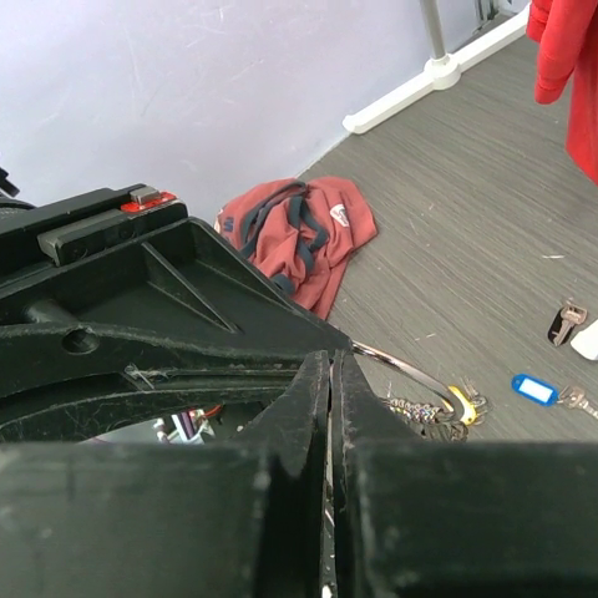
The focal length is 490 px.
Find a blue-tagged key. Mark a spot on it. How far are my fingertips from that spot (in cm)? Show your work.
Where the fingertips would meet: at (331, 363), depth ≈ 14.9 cm
Blue-tagged key: at (537, 391), depth ≈ 50.8 cm
Ahead = object depth − fingertip depth = 50.8 − 14.9 = 35.9 cm
Right of the fingertips ≈ 21.0 cm
Down from the fingertips ≈ 7.3 cm
Distance = √(ahead² + right² + down²) = √(35.9² + 21.0² + 7.3²) = 42.2 cm
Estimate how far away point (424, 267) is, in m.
0.65
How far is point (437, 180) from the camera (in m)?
0.71
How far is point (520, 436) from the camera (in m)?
0.50
